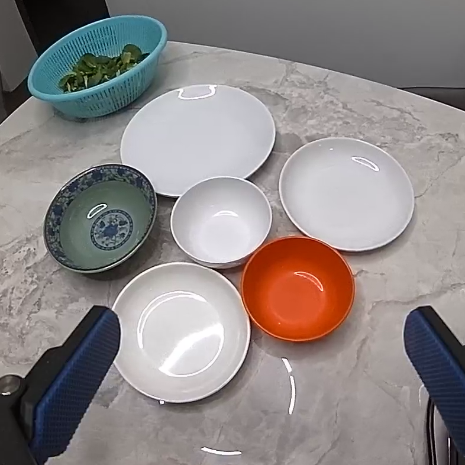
> I'm wondering whether the orange bowl is less wide than 5 centimeters.
No.
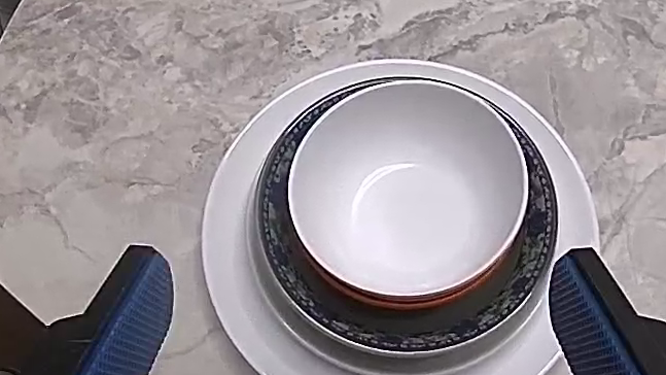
> I'm wondering whether the white bowl is less wide than 20 centimeters.
Yes.
